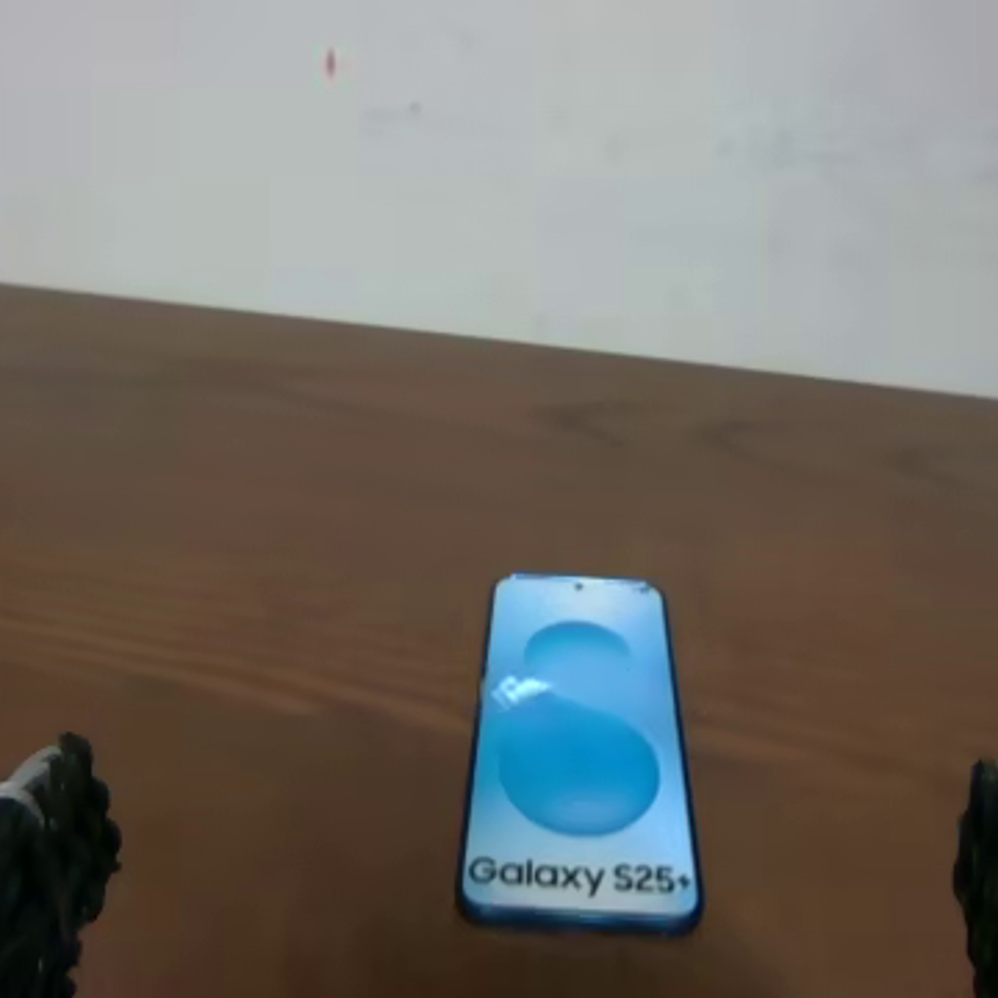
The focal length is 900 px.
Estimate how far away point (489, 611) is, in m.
0.38
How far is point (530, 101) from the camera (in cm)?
54.4
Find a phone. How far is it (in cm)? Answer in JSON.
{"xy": [580, 860], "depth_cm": 28.2}
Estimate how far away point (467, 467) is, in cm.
49.0
